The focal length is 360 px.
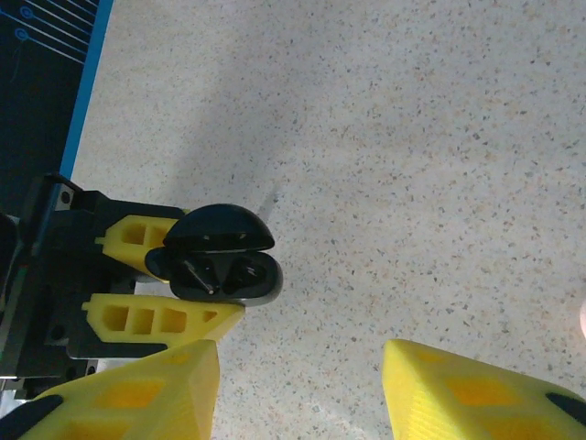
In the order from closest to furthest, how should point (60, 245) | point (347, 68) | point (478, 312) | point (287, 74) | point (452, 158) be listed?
point (60, 245) < point (478, 312) < point (452, 158) < point (347, 68) < point (287, 74)

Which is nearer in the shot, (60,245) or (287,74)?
(60,245)

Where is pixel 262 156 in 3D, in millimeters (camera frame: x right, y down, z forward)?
(-31, -64, 343)

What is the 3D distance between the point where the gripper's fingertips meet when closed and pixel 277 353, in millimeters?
218

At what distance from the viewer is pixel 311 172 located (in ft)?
1.001

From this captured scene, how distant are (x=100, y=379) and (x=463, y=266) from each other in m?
0.212

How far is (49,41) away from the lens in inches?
24.43

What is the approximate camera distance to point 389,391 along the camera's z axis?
0.087 m

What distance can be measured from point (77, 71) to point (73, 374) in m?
0.680

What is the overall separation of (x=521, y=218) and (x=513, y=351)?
0.077m

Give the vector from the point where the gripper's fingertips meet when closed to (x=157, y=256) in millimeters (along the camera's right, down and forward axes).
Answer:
(-59, -21, 58)

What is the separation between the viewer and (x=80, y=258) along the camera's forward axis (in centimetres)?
16.2

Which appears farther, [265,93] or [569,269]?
[265,93]

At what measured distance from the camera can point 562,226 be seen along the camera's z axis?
0.649ft

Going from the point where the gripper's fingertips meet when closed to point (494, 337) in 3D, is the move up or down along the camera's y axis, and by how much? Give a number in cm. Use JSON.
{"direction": "down", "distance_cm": 3.2}

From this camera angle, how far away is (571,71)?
20.6 cm

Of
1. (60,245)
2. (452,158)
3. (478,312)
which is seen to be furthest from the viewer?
(452,158)

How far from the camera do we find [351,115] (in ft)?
0.954

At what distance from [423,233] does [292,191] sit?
0.120 m

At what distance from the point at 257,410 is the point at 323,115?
0.256 m

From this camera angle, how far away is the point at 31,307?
0.145 meters

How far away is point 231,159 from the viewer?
368 millimetres

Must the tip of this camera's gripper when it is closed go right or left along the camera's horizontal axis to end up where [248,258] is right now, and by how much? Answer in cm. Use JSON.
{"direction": "left", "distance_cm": 2.1}

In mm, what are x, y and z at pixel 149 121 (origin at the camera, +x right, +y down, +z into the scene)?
(-193, -136, 475)

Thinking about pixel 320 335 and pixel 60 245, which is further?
pixel 320 335

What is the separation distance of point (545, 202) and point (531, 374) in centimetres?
9.7

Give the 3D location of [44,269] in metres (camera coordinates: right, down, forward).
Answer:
(-0.106, 0.020, 0.151)
